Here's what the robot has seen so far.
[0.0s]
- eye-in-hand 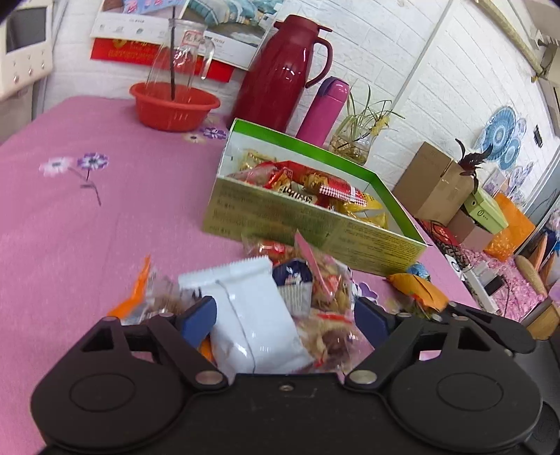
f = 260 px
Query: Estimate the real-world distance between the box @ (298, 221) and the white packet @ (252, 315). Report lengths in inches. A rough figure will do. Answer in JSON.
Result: {"estimate_in": 5}
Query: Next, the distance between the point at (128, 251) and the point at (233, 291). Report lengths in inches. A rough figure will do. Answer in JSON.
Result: {"estimate_in": 4}
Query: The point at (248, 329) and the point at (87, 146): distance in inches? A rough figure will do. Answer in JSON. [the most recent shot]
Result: {"estimate_in": 14}
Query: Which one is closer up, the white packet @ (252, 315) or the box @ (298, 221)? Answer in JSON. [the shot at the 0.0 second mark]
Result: {"estimate": "white packet"}
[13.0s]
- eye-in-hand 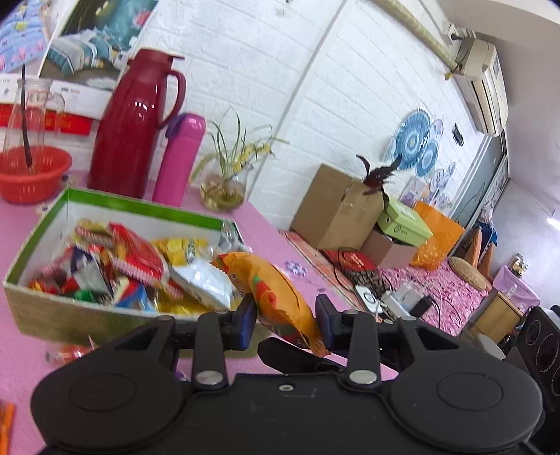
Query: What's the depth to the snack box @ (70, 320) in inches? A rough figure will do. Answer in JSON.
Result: {"estimate_in": 6}
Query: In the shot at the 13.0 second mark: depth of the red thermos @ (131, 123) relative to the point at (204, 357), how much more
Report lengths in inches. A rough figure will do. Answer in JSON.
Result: {"estimate_in": 12}
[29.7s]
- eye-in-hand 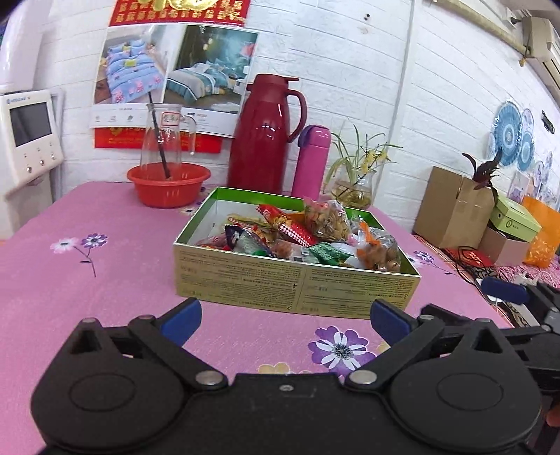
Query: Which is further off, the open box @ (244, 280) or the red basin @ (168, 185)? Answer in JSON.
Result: {"estimate": "red basin"}
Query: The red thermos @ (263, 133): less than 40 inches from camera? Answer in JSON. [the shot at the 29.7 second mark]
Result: {"estimate": true}
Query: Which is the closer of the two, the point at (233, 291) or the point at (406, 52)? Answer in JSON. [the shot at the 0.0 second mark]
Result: {"estimate": "point at (233, 291)"}
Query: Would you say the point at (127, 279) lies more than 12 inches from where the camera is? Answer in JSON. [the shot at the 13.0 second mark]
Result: {"estimate": false}
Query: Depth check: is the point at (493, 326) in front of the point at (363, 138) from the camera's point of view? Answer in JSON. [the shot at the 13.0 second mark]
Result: {"estimate": false}
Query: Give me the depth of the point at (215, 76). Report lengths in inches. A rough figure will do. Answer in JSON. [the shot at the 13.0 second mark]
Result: {"estimate_in": 20}
